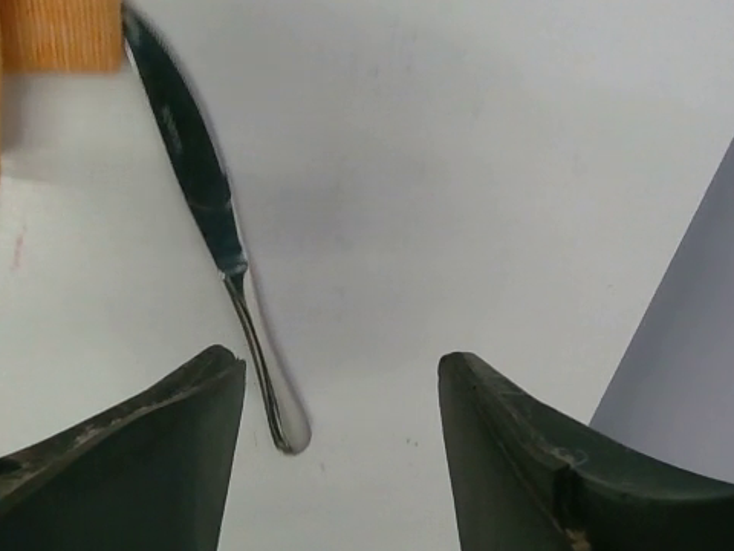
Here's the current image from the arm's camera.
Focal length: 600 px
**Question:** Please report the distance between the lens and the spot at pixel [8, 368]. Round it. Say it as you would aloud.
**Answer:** twenty centimetres

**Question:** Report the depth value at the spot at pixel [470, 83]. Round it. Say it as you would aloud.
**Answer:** twenty-three centimetres

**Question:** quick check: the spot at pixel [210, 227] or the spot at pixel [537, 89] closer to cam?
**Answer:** the spot at pixel [210, 227]

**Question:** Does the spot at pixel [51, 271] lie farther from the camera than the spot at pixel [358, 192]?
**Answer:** no

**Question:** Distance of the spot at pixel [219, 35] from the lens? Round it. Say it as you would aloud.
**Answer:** eighteen centimetres

